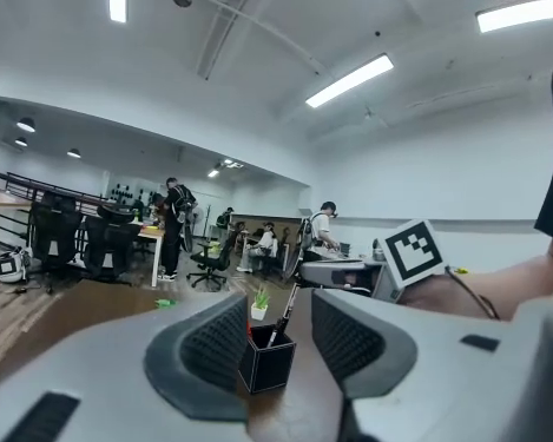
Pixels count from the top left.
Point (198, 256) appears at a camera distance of 264cm.
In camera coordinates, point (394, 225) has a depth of 256cm.
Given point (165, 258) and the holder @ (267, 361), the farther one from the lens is point (165, 258).
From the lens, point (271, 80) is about 241cm away.
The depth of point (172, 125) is 226cm.
